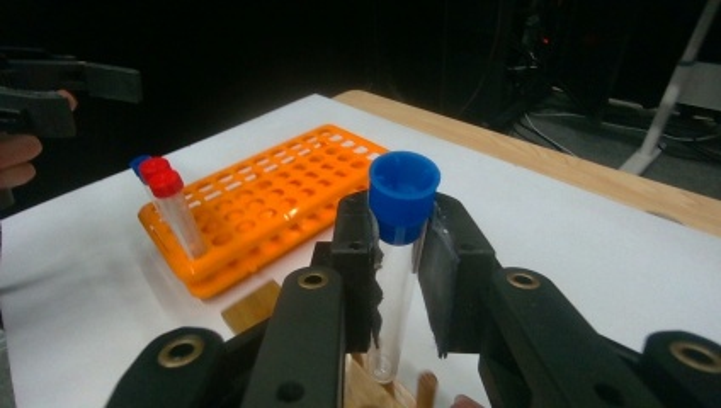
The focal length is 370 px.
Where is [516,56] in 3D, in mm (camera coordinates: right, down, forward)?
(739, -696, 1727)

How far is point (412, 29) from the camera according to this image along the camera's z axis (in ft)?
4.95

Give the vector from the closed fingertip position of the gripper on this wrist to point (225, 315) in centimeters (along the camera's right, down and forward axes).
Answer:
(-8.3, 5.3, 9.2)

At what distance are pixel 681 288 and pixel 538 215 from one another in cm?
12.4

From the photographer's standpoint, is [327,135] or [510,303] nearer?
[510,303]

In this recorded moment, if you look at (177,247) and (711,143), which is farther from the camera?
(711,143)

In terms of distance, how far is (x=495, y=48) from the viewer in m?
1.40

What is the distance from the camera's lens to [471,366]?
257mm

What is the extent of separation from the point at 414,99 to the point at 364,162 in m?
1.38

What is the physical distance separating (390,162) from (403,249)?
0.79 inches

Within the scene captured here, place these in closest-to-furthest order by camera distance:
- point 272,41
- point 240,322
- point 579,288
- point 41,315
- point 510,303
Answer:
point 510,303 → point 240,322 → point 579,288 → point 41,315 → point 272,41

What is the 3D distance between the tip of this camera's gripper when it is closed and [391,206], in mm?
41

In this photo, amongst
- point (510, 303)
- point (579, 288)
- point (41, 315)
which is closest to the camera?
point (510, 303)

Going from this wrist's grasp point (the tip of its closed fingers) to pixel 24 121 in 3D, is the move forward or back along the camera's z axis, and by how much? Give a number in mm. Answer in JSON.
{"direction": "forward", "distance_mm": 90}

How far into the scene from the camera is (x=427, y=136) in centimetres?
52.3

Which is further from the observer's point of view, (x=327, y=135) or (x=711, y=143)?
(x=711, y=143)

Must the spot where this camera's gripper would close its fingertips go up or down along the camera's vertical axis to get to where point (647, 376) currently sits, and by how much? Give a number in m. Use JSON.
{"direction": "down", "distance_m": 0.018}

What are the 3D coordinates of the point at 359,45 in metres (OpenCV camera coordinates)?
(0.003, -0.703, 1.619)

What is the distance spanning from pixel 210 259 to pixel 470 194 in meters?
0.27

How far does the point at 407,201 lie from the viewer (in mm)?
70

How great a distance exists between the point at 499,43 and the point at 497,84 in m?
0.17

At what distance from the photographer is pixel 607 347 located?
53 mm

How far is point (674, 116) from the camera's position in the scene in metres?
1.70

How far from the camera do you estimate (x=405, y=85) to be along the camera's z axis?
1.67 m

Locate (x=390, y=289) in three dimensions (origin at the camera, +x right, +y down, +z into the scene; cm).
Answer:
(0.8, 2.1, 9.1)

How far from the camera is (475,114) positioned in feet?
5.33

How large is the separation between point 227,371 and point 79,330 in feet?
1.10
